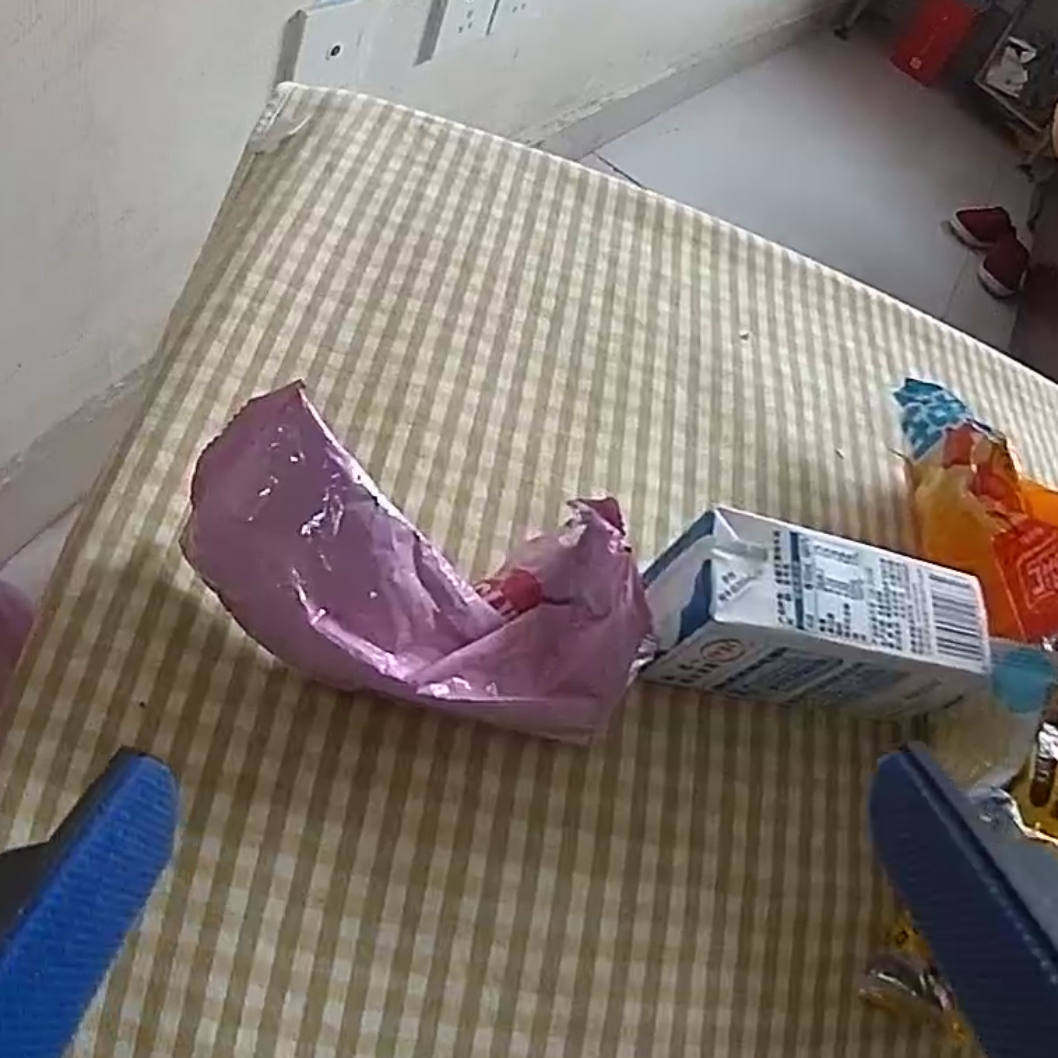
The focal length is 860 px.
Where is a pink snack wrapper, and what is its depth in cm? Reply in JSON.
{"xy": [301, 545], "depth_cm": 20.5}
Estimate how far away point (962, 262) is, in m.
1.468
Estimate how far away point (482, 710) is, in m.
0.226
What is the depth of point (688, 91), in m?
1.383
